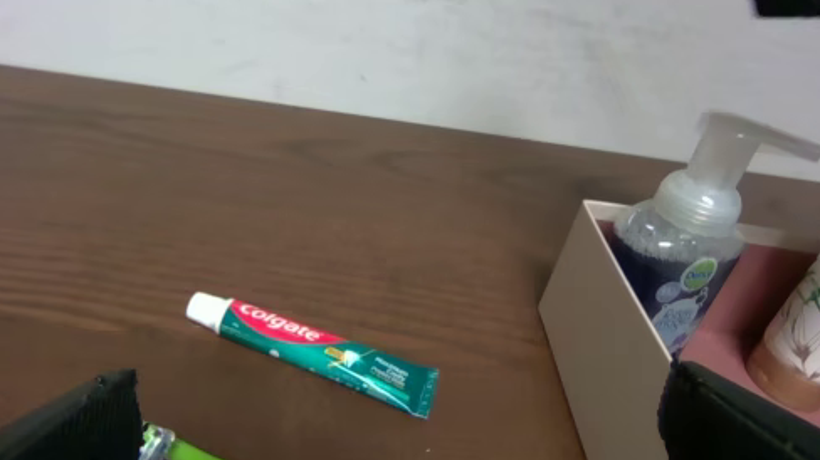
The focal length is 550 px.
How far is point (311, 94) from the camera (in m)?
0.60
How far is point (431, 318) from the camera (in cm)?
35.8
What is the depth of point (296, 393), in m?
0.29
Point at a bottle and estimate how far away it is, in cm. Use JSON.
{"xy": [676, 242], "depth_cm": 28.7}
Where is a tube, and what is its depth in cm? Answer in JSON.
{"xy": [395, 381], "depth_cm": 29.6}
